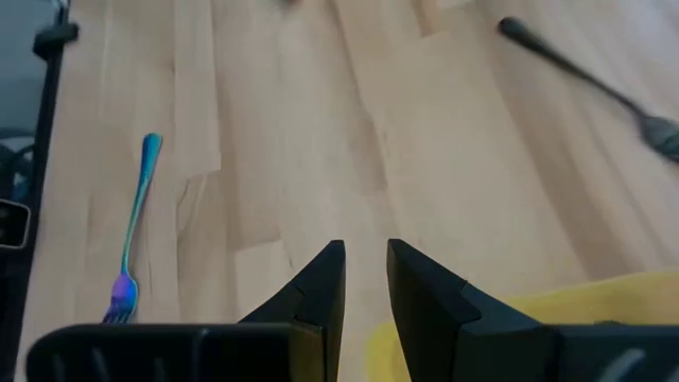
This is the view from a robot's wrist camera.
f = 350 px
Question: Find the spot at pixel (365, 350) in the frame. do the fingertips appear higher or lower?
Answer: higher

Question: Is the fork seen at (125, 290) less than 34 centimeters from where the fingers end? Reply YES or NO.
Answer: YES

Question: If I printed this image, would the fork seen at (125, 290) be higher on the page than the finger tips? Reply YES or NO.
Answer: NO

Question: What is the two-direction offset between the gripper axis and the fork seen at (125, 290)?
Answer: 18.5 centimeters left; 11.9 centimeters down

